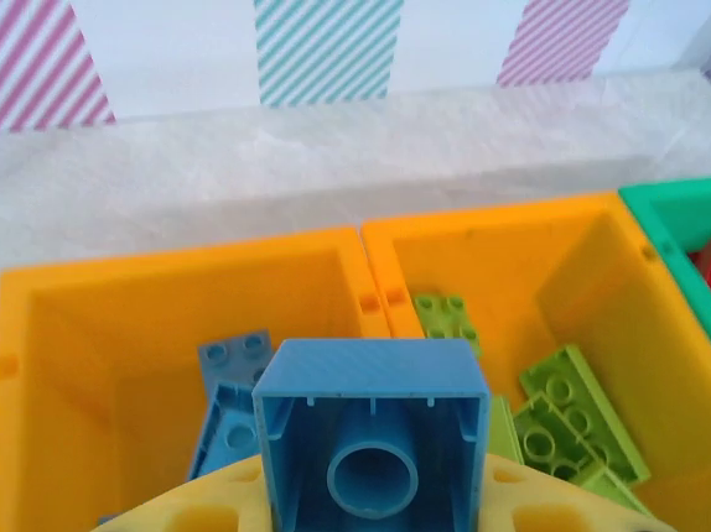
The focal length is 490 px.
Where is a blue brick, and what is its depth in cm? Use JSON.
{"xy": [372, 433], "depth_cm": 6.4}
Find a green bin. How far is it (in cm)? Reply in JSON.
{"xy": [678, 212], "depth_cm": 22.8}
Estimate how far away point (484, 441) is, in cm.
6.0
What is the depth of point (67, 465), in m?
0.16
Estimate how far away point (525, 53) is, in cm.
34.9
